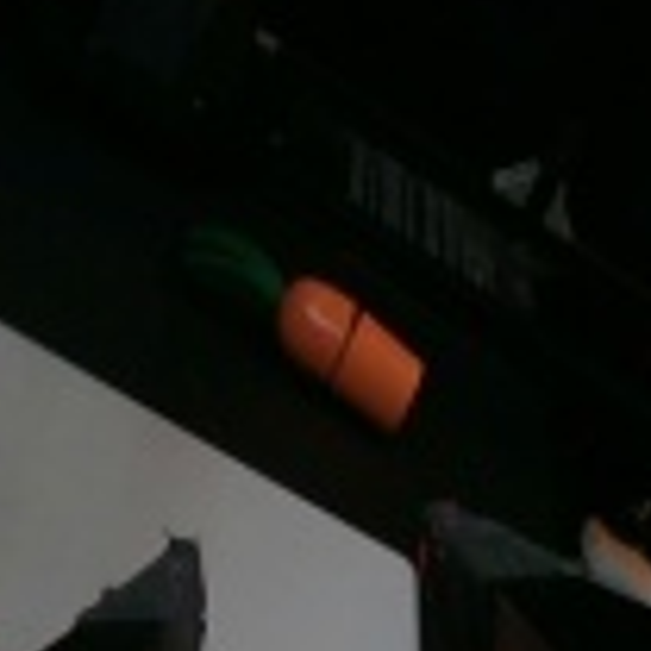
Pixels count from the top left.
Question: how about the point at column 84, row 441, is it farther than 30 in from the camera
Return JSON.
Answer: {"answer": false}

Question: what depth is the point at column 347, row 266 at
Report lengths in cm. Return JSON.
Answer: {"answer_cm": 63.3}

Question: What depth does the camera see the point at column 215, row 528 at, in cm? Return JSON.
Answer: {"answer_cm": 40.5}

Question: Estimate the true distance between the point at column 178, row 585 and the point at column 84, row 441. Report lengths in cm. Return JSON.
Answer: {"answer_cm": 28.7}

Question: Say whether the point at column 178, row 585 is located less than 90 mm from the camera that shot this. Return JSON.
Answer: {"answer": false}

